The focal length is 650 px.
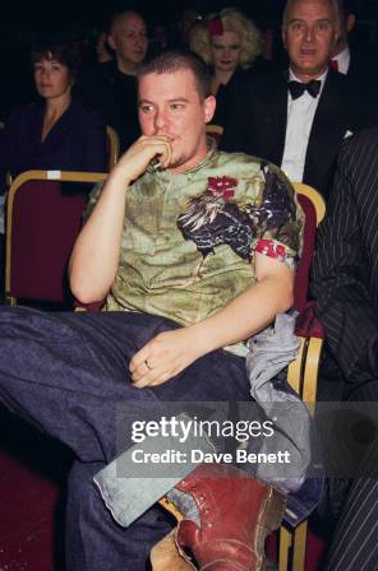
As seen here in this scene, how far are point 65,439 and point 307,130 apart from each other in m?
2.34

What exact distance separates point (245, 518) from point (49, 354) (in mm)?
580

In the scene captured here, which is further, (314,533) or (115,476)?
(314,533)

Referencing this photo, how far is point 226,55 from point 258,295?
3375 mm

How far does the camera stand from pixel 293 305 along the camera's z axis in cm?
204

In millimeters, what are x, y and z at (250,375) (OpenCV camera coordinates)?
(159, 231, 1658)

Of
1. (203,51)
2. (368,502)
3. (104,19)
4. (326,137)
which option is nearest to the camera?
(368,502)

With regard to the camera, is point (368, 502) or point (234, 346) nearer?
point (368, 502)

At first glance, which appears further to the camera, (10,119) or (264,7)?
(264,7)

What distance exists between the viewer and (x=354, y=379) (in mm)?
1787

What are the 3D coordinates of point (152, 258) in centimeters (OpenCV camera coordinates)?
(-11, -8, 193)

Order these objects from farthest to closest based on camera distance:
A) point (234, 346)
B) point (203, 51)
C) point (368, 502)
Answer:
point (203, 51)
point (234, 346)
point (368, 502)

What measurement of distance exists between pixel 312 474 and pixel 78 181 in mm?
1447

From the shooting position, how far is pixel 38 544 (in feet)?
7.03

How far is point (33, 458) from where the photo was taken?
260 cm

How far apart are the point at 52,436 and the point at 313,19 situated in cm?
269

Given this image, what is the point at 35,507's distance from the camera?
232 centimetres

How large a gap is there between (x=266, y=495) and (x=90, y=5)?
69.5 feet

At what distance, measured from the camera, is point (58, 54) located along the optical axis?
3.57 m

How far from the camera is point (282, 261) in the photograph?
1.84 metres

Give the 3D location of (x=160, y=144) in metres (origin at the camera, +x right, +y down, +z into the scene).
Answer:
(-0.08, -0.40, 1.87)

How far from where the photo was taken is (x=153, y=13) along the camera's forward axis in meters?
20.6

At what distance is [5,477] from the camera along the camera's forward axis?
2489 mm
